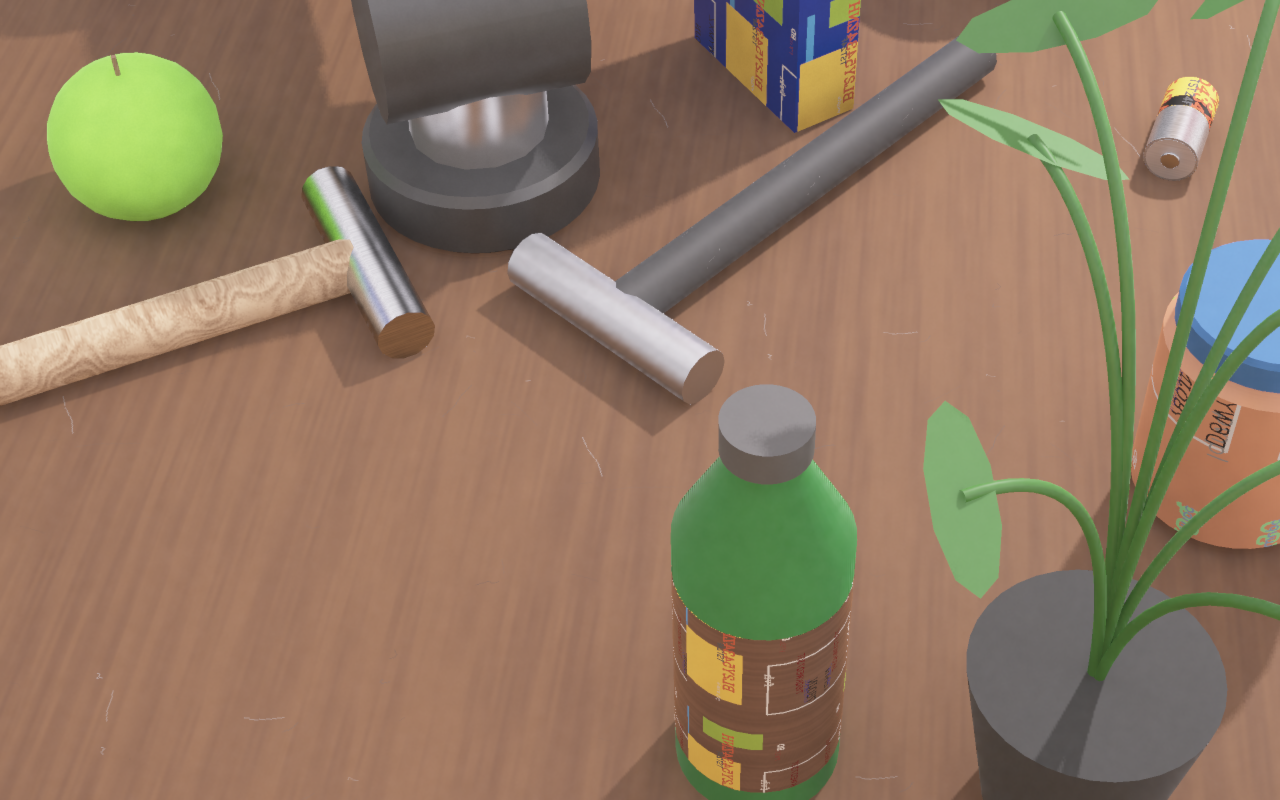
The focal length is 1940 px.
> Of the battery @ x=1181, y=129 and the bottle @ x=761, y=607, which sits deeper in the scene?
The battery
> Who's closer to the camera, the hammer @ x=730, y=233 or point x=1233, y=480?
Point x=1233, y=480
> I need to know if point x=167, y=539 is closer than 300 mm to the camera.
No
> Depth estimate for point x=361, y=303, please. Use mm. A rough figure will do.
868 mm
